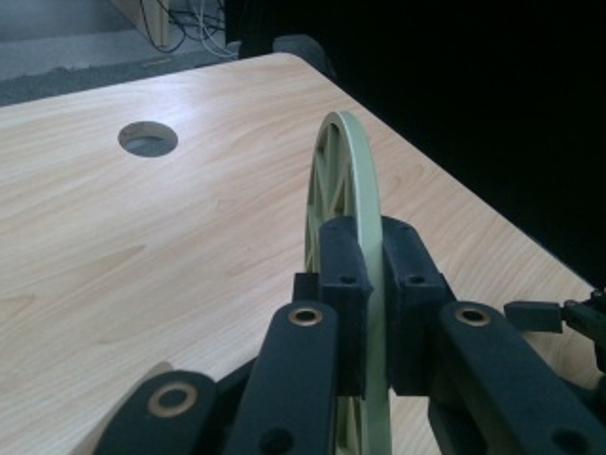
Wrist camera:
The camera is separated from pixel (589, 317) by 28 centimetres.
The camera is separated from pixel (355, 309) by 8 centimetres.
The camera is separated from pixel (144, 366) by 25 centimetres.
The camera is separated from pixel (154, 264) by 29 centimetres.
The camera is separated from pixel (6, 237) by 28 centimetres.
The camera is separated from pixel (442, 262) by 36 centimetres.
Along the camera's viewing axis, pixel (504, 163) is 85 centimetres out.
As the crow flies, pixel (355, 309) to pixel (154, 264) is 24 centimetres.
